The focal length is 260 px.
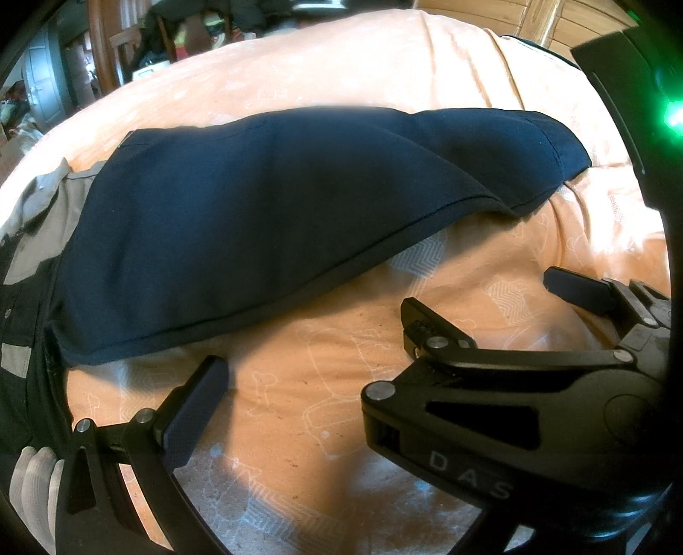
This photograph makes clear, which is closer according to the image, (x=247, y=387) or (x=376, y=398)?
(x=376, y=398)

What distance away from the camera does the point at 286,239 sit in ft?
0.374

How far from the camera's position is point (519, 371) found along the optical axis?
62mm

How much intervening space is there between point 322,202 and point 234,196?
0.142ft

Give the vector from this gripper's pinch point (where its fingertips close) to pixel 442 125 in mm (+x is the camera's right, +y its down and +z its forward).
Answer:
(75, -150, 25)

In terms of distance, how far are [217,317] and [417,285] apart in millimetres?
96

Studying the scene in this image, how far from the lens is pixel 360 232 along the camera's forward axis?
0.378 feet

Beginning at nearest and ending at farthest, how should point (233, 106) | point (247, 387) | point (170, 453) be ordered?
point (170, 453)
point (247, 387)
point (233, 106)

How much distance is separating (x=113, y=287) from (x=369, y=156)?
14.8 centimetres

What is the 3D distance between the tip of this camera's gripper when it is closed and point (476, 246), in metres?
0.096

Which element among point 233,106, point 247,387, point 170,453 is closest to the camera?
point 170,453

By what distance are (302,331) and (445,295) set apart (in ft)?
0.238

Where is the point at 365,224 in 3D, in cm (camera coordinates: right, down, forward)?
(1.2, -2.7, 11.6)

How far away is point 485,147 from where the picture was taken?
0.484 ft

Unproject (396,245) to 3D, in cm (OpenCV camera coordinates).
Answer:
(2.6, -1.7, 11.5)

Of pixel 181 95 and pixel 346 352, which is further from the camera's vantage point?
pixel 181 95

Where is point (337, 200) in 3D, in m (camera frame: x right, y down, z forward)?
(-0.001, -0.039, 0.119)

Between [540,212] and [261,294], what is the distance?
0.626 ft

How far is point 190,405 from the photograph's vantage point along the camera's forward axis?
0.078 m

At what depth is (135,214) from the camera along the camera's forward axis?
0.109m

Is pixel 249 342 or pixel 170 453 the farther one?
pixel 249 342

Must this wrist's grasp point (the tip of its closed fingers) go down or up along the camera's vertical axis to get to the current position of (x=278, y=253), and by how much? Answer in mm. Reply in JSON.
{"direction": "up", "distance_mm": 48}

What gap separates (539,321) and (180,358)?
0.188 meters

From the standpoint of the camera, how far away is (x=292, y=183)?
120 millimetres

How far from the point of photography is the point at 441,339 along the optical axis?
0.278 feet

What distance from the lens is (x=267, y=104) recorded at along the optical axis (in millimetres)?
197

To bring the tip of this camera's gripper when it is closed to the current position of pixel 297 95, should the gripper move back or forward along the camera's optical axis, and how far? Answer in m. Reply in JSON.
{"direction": "forward", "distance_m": 0.075}
